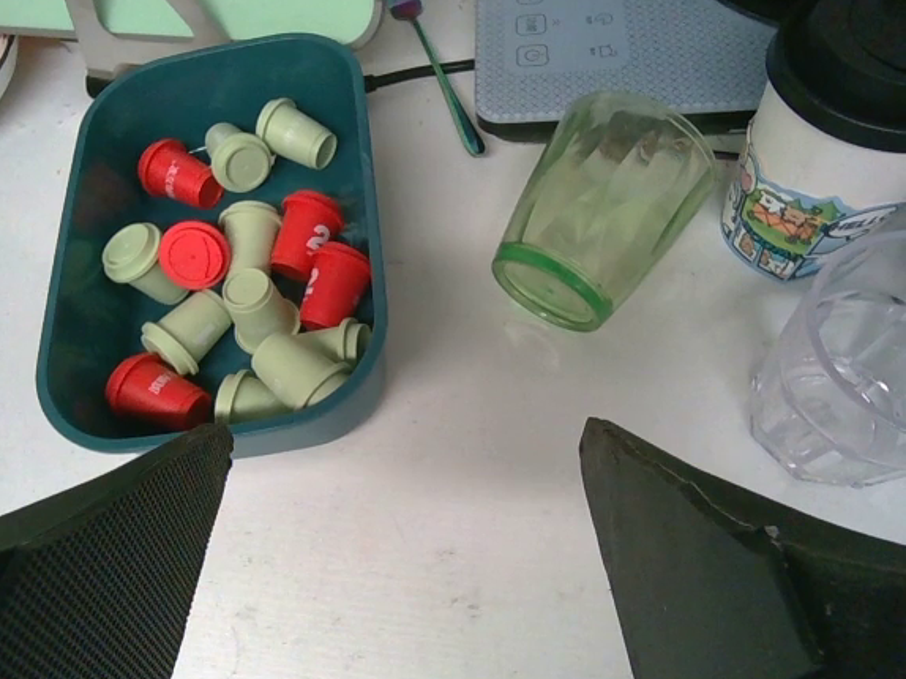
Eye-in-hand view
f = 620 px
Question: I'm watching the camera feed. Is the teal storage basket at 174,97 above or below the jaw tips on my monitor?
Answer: The teal storage basket at 174,97 appears above the jaw tips in the picture.

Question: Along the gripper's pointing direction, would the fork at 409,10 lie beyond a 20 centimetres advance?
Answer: yes

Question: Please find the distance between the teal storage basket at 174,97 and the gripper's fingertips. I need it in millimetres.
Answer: I'd put it at 318 millimetres.

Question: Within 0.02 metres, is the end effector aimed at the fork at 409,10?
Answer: no

